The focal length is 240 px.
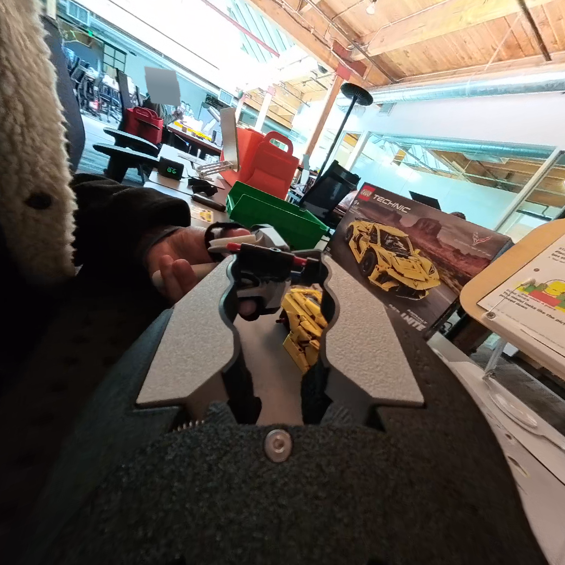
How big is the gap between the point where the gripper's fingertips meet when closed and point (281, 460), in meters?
0.116

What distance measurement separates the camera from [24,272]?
8.27 inches

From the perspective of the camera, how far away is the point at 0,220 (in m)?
0.170

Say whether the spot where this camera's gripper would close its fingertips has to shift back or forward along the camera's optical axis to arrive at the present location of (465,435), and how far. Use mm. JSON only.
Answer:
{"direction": "back", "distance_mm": 98}

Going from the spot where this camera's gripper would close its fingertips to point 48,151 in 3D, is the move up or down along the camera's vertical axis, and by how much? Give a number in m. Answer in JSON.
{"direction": "up", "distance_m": 0.076}

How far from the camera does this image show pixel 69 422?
144 millimetres

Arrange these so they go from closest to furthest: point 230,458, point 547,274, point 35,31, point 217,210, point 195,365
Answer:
point 230,458, point 195,365, point 35,31, point 547,274, point 217,210

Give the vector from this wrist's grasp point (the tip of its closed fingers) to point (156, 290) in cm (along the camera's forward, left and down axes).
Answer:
(13.8, 15.4, 2.5)

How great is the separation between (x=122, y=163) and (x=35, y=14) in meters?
0.889

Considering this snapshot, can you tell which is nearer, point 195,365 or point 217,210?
point 195,365

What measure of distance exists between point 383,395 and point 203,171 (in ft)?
3.974

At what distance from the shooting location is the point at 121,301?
0.802 feet

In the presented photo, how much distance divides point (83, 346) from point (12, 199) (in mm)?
115

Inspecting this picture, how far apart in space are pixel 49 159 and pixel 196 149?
11.281 ft

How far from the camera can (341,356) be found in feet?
0.241

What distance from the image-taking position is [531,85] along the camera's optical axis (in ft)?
8.216

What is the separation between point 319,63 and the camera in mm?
4687

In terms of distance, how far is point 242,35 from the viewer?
484.0cm

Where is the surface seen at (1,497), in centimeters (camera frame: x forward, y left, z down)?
(11.1, 13.2, 10.1)

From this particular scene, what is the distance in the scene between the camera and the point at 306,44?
439.1 cm

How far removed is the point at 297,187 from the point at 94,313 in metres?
3.966

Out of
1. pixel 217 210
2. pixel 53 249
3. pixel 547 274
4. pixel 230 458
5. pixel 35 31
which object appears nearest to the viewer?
pixel 230 458

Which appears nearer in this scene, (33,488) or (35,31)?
(33,488)

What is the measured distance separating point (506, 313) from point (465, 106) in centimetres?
526.3

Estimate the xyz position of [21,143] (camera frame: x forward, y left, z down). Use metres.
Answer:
(0.152, 0.168, -0.090)

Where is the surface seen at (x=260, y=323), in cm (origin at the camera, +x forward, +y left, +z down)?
(34.7, 3.2, 6.0)
